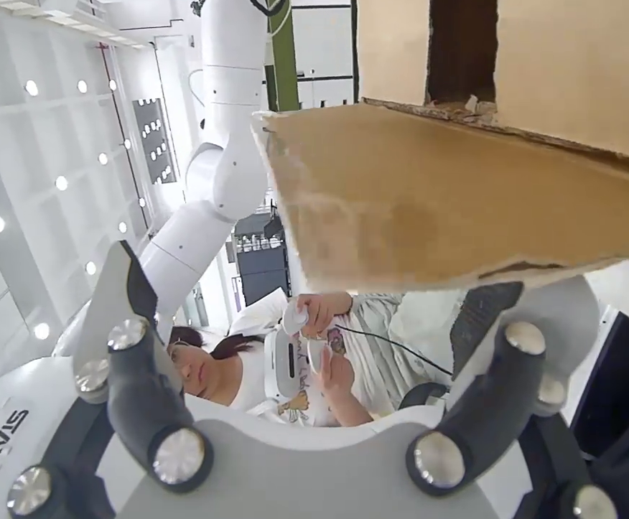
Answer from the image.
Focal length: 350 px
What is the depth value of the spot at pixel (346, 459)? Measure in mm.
65 mm
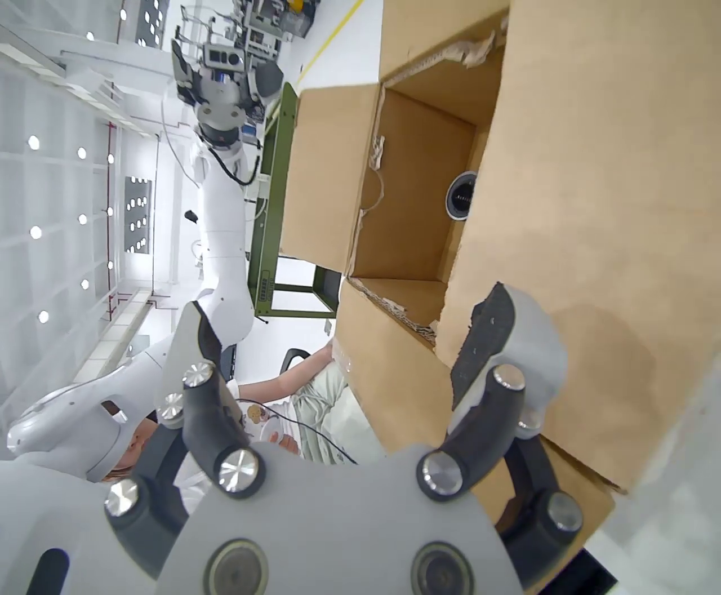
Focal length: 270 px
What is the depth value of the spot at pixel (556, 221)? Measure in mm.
128 mm
